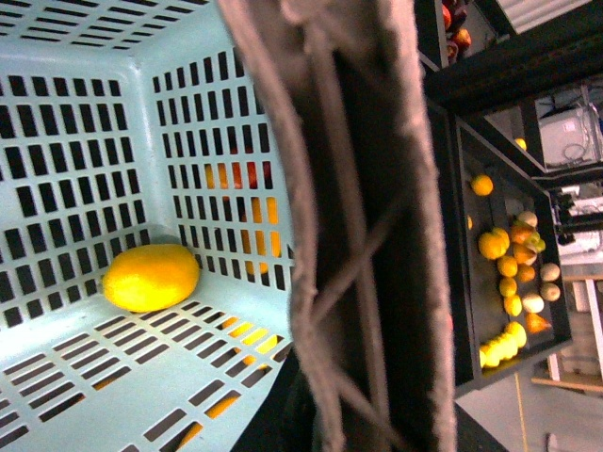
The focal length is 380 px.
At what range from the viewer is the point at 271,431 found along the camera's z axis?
0.182 feet
